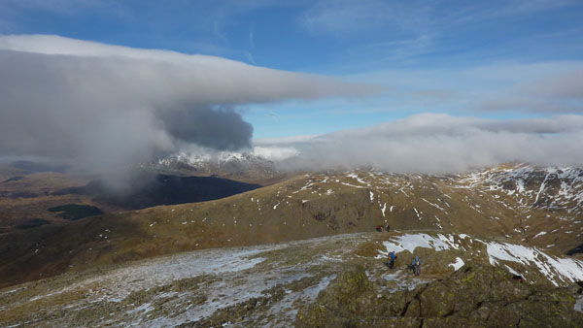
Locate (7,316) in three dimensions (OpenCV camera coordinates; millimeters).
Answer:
(-30481, 16413, 30609)

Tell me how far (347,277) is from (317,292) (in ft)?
19.0

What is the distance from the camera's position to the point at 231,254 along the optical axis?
5406cm

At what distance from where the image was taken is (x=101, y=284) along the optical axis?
3862 cm

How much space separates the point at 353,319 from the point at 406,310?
3.01 meters

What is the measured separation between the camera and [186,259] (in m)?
52.8

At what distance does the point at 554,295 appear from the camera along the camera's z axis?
10.2 meters

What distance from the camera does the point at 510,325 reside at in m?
9.48

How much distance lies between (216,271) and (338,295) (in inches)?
1078

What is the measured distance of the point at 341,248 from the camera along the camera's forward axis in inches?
1865

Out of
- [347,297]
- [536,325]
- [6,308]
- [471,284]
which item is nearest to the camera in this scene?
[536,325]

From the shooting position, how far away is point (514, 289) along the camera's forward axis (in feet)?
39.4

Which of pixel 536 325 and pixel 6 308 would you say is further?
pixel 6 308

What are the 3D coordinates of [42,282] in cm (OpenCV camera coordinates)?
(-4246, 2028, 4862)

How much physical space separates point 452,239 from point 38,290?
257 feet

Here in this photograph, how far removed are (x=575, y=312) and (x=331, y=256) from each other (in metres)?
33.5

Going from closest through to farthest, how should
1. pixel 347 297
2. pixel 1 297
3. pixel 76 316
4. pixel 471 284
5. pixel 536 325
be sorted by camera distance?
pixel 536 325
pixel 471 284
pixel 347 297
pixel 76 316
pixel 1 297

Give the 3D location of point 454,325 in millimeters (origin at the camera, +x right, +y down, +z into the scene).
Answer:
(5645, 5611, 9898)

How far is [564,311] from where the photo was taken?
9.35 metres

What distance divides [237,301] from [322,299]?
991cm

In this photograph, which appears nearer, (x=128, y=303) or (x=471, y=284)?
(x=471, y=284)

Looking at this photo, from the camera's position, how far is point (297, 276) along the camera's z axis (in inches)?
1168

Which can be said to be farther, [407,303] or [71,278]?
[71,278]
